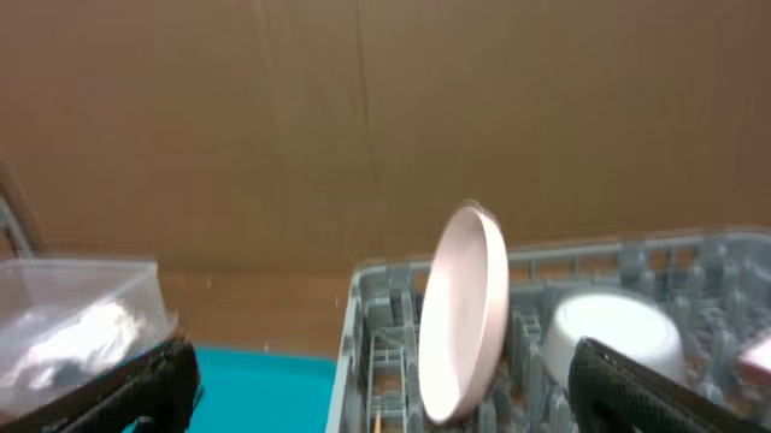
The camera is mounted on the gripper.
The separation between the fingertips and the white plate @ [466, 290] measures 29 centimeters.
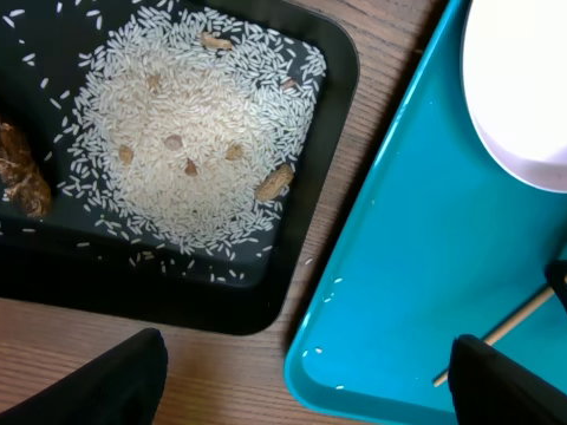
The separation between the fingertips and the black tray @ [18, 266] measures 23 centimeters.
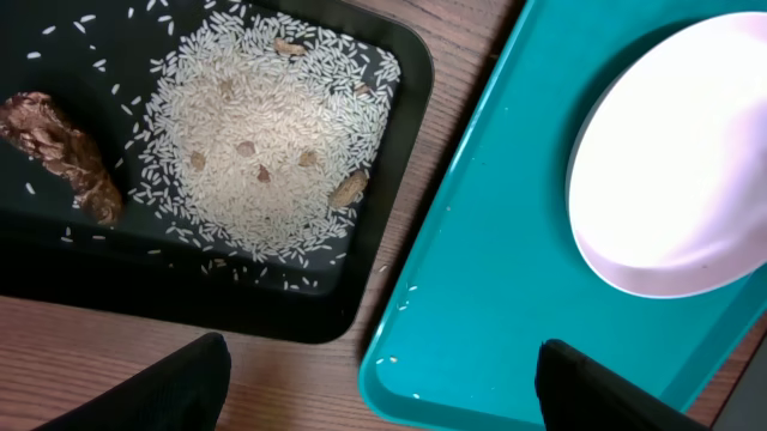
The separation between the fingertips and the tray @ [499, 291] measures 21 centimeters.
